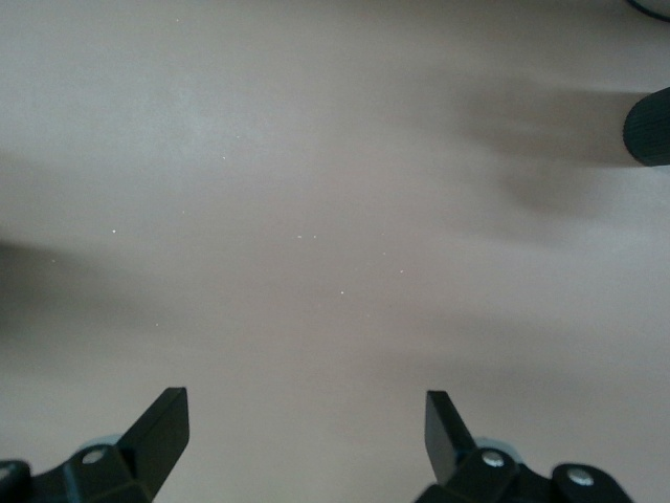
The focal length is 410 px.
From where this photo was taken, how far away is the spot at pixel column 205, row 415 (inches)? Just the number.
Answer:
24.1
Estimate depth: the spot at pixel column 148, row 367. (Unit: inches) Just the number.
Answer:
23.8
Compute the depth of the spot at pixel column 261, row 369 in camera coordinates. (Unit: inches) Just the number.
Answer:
23.6
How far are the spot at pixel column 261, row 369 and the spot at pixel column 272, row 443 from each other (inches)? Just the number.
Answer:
4.7
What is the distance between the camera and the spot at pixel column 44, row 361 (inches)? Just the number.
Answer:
23.9
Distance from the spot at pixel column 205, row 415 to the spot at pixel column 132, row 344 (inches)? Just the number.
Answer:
6.0
